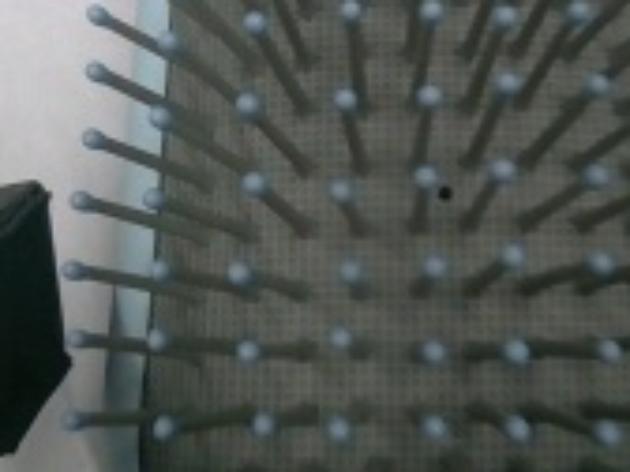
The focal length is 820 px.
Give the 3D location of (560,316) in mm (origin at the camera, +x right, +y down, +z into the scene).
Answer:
(24, 8, 78)

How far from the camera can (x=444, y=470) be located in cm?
7.5

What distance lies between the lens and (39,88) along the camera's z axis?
115 mm

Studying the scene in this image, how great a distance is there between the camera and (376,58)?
0.084 metres

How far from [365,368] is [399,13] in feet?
0.121

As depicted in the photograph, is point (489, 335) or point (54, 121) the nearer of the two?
point (489, 335)

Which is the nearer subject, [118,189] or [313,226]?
[313,226]

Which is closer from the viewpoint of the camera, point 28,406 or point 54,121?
point 28,406

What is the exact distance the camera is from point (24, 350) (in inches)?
2.84

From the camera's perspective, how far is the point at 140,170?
0.366 ft

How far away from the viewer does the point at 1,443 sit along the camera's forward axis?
0.231ft

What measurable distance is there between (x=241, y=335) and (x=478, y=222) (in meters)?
0.026

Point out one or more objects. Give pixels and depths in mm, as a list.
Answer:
- brush (429,234): 80 mm

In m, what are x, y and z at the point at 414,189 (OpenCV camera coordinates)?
(0.010, -0.005, 0.080)

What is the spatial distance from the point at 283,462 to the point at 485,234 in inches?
1.14

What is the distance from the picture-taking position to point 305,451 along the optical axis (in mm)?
77

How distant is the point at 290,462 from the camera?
0.253 ft
